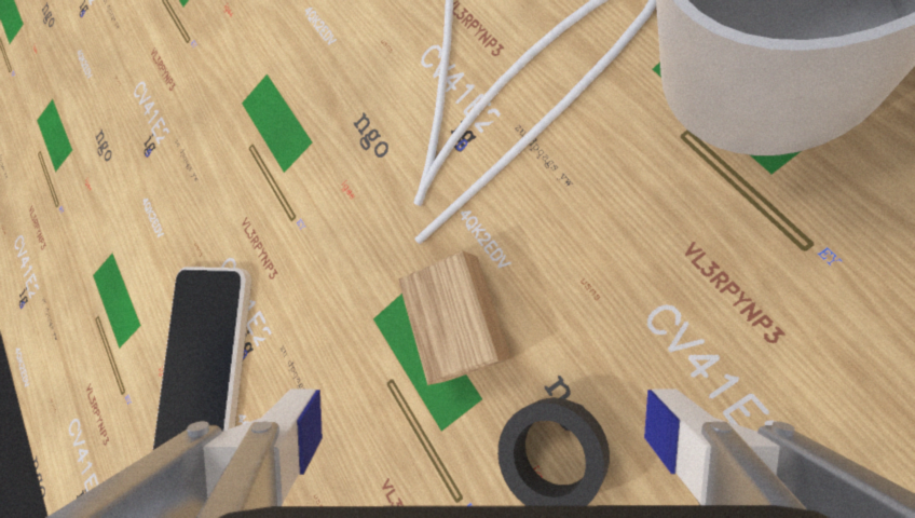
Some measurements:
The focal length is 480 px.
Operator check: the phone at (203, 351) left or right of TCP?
Left.
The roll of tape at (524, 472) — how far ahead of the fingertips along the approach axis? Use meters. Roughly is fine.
~0.07 meters.
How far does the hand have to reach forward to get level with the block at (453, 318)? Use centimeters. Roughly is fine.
~9 centimeters.
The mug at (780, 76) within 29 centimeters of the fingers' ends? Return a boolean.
True
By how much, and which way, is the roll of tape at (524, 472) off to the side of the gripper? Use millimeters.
24 millimeters right.
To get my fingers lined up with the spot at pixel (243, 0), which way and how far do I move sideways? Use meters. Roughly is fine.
0.17 meters left.
